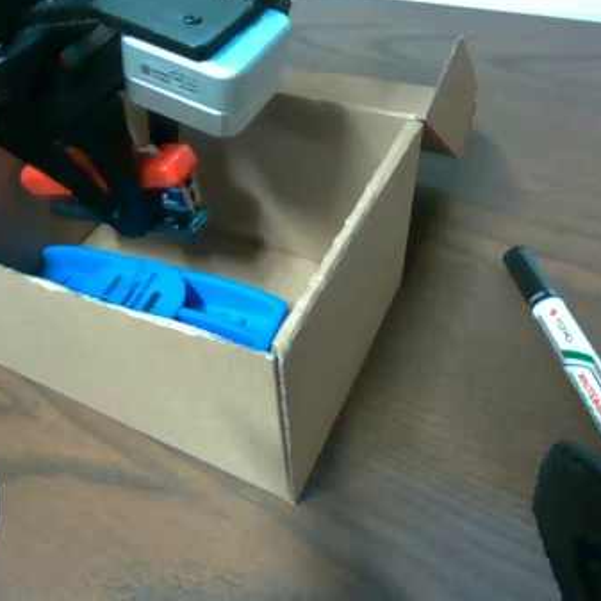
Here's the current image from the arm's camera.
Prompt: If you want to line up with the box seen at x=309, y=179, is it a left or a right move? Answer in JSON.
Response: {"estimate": "right"}

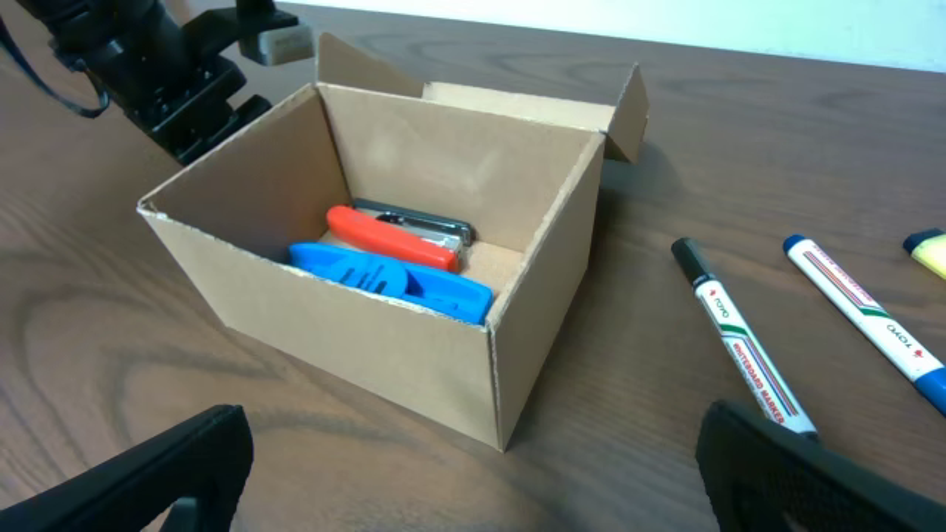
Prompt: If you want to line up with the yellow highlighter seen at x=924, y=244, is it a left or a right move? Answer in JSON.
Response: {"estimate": "right"}

